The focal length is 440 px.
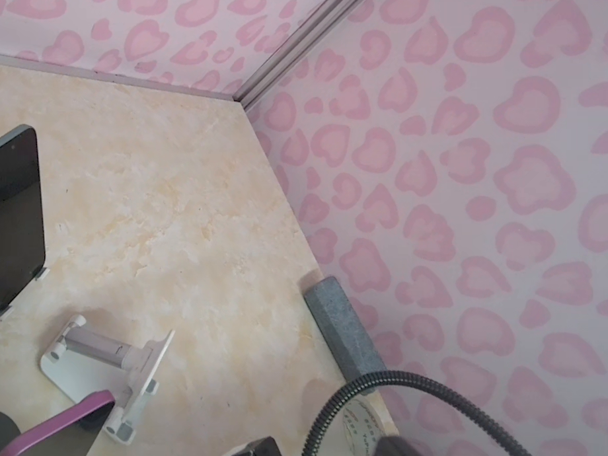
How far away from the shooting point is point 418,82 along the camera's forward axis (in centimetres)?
75.9

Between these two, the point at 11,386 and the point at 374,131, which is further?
the point at 374,131

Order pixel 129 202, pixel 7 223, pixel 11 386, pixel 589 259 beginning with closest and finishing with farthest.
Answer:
pixel 7 223, pixel 11 386, pixel 129 202, pixel 589 259

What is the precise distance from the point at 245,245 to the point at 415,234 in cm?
27.9

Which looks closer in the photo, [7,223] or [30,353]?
[7,223]

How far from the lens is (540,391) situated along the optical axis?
2.413ft

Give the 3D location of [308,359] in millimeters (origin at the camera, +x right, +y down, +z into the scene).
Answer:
(-3, 176, 673)

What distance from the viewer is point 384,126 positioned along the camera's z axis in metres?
0.792

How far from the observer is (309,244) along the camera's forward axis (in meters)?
0.886

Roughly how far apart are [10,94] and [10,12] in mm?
94

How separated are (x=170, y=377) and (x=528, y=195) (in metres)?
0.531

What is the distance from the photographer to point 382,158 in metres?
0.800

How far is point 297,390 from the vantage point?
624 mm

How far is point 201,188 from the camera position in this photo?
0.654 meters

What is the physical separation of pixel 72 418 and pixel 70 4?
47.7 centimetres

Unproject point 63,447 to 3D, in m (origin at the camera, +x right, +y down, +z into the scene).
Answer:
(-0.135, 0.118, 0.229)

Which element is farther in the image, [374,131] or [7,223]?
[374,131]

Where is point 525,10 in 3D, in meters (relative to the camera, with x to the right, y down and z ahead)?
(0.275, -0.271, 0.683)

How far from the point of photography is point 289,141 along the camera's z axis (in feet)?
2.898

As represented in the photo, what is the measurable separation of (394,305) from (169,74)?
52.6cm

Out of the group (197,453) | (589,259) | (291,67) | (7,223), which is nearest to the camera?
(7,223)

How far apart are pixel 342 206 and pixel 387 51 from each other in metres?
0.249

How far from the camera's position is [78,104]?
0.528 meters
